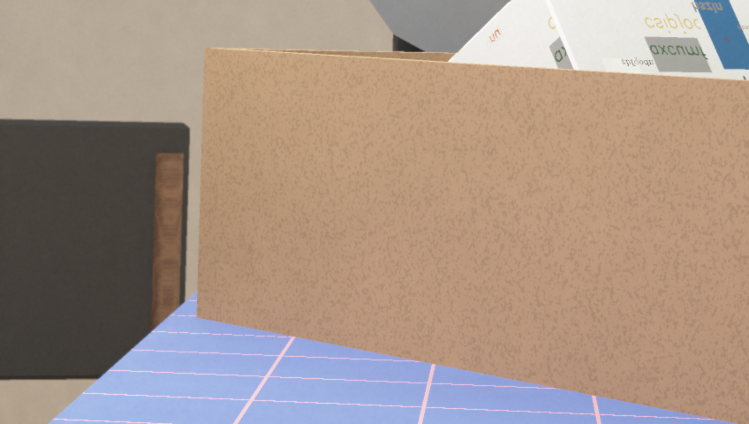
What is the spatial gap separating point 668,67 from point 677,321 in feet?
0.38

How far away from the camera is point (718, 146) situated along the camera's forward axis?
598mm

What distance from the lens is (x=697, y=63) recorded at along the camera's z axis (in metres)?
0.71

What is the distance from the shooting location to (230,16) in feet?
12.09

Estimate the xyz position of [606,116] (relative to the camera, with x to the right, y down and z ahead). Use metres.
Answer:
(0.053, -0.022, 0.626)

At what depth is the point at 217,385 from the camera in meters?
0.63

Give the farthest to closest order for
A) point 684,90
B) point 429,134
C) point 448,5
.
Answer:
1. point 448,5
2. point 429,134
3. point 684,90

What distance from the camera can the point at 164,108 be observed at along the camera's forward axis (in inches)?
147.39

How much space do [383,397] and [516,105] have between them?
0.08 meters

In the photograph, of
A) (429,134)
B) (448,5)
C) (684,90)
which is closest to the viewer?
(684,90)

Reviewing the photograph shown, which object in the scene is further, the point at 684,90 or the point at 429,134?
the point at 429,134

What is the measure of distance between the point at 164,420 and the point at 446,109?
13.5 centimetres

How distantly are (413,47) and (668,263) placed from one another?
35.8 cm

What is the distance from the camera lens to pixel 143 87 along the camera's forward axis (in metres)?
3.76

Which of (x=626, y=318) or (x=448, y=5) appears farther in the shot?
(x=448, y=5)

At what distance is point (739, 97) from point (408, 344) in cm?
13.0

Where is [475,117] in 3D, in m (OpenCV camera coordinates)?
(0.025, -0.023, 0.662)

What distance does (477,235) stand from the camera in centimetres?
66.3

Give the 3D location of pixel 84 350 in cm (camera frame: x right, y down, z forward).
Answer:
(-28.8, 13.7, 270.1)

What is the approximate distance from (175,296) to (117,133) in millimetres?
172

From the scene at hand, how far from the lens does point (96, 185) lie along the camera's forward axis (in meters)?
2.69

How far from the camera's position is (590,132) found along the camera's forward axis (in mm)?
630

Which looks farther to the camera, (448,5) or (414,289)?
(448,5)
